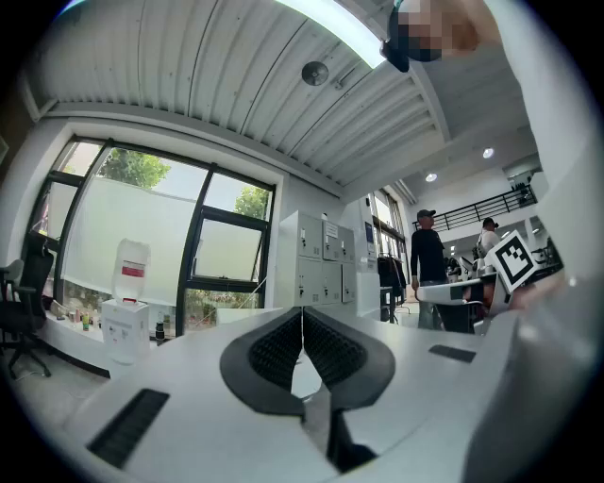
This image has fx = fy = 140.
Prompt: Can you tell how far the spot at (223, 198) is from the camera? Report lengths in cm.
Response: I'd say 174.7 centimetres.

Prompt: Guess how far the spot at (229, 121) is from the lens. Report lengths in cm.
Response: Its depth is about 137.3 centimetres.

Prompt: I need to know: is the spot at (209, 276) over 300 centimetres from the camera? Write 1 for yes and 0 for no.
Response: 0

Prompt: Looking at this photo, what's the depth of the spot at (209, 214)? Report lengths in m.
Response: It's 1.531 metres away.

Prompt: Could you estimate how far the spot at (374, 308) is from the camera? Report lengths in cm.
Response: Approximately 171.4 centimetres.

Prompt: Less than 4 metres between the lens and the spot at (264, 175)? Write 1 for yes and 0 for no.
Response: 1

